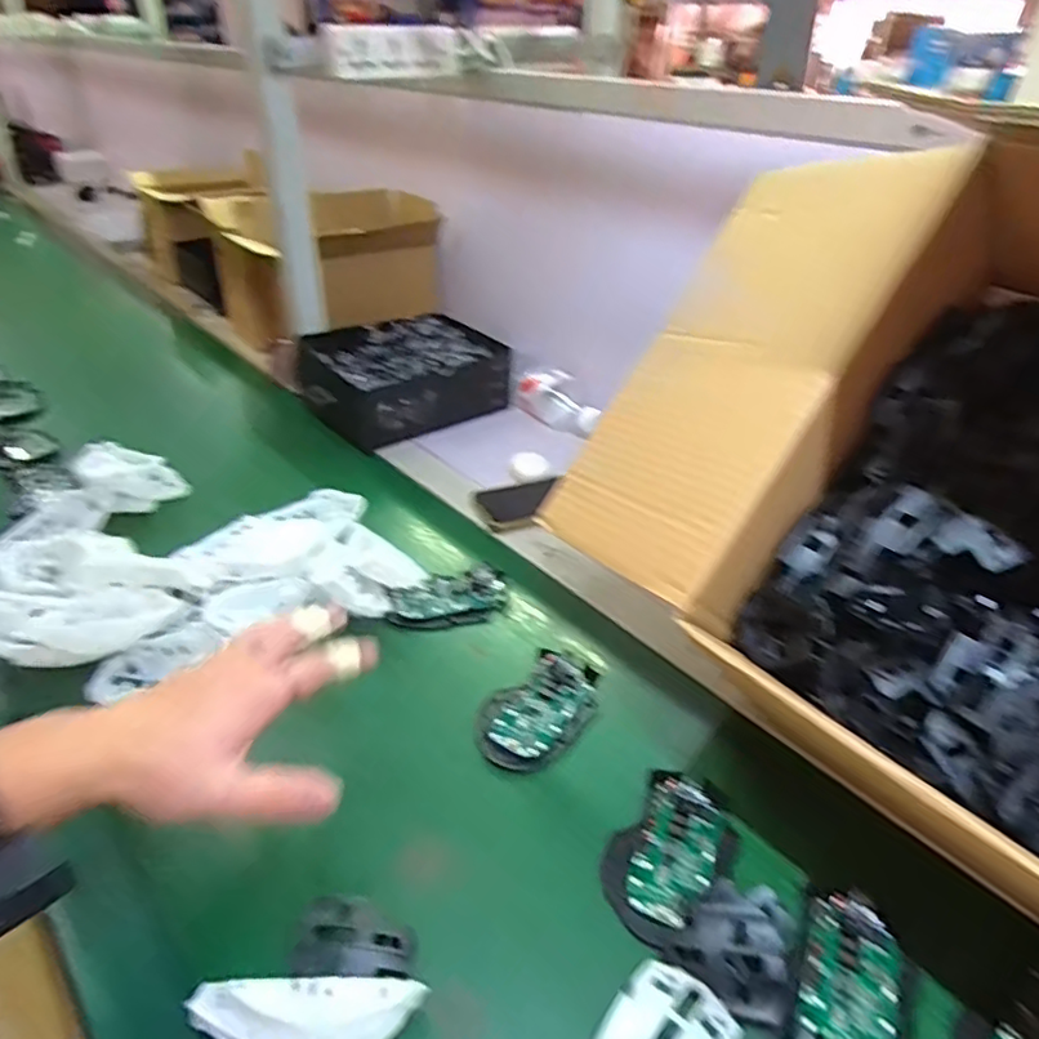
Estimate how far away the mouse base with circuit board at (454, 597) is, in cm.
67.3
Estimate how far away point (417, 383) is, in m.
0.94
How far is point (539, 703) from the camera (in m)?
0.55
